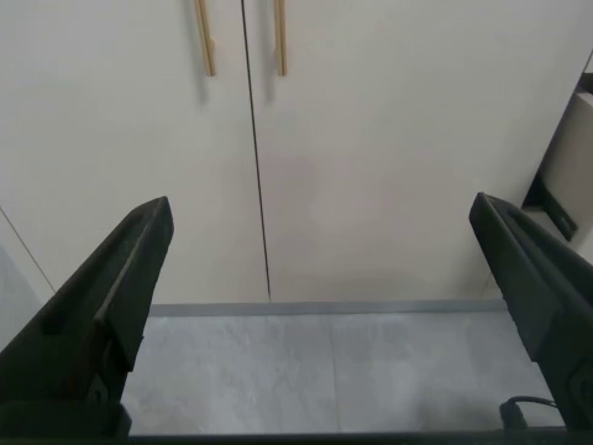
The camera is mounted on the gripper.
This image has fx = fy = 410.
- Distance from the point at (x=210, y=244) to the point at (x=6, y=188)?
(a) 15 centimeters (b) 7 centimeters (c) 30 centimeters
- (c) 30 centimeters
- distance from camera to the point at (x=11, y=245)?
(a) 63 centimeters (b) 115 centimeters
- (a) 63 centimeters
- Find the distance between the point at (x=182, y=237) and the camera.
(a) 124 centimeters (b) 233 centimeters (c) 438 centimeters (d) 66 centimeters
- (d) 66 centimeters
